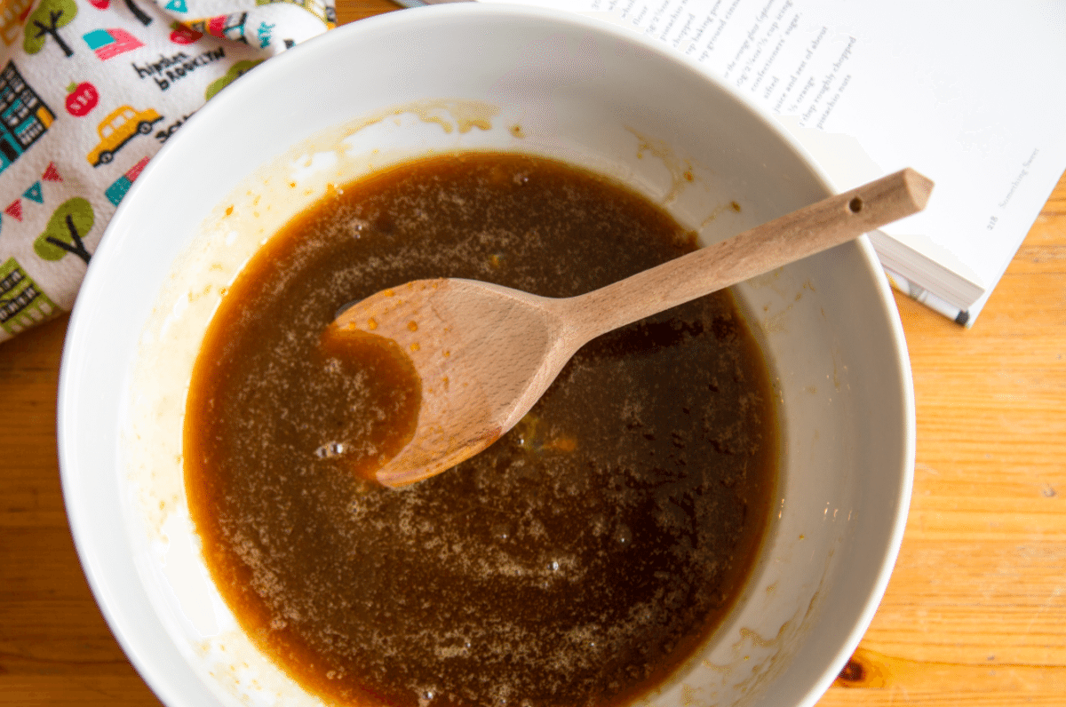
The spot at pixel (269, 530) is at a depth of 37.6 cm.
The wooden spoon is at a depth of 35.8 cm.
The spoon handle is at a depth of 32.4 cm.
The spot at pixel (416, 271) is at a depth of 39.0 cm.
